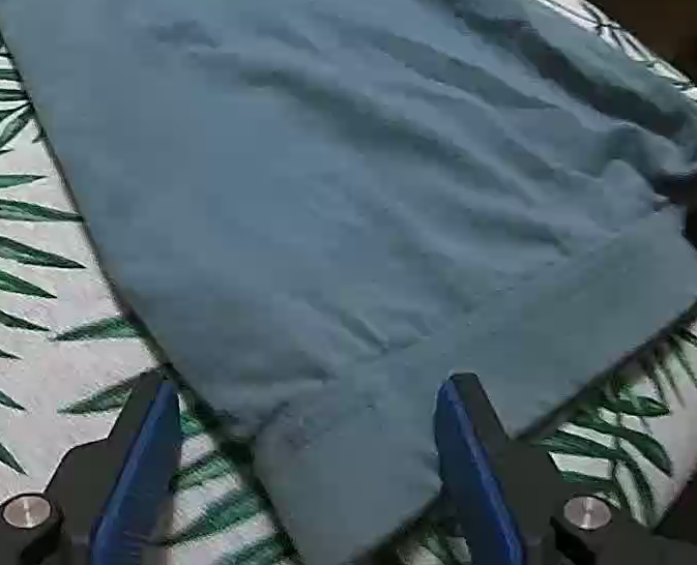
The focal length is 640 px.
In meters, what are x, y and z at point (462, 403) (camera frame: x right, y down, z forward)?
(0.020, 0.021, 0.110)

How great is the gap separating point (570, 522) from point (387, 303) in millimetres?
77

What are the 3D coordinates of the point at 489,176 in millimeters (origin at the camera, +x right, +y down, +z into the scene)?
(39, -29, 174)

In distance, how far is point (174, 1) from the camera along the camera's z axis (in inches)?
7.77

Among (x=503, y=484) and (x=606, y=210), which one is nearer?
(x=503, y=484)

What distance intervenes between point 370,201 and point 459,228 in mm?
24

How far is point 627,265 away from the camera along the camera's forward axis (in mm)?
166

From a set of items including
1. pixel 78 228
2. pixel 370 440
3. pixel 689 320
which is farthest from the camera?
pixel 689 320

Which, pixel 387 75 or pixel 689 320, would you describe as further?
pixel 387 75

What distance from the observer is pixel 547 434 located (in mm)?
141

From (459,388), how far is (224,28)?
5.60 inches

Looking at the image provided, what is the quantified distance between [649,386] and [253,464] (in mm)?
104

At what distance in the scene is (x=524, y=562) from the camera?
0.241 feet

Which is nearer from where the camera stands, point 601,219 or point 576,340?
point 576,340

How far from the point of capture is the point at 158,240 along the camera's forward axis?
145 millimetres

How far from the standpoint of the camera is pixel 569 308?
0.507 ft

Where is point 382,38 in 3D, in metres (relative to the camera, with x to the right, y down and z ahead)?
(0.012, -0.082, 0.206)

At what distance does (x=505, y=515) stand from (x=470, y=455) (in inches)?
0.64

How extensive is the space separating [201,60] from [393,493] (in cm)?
13.6

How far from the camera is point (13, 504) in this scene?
7.4cm

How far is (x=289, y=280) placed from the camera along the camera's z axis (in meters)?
0.144

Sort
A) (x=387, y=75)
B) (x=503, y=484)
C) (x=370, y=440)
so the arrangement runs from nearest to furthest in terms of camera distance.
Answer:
1. (x=503, y=484)
2. (x=370, y=440)
3. (x=387, y=75)

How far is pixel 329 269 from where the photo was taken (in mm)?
149
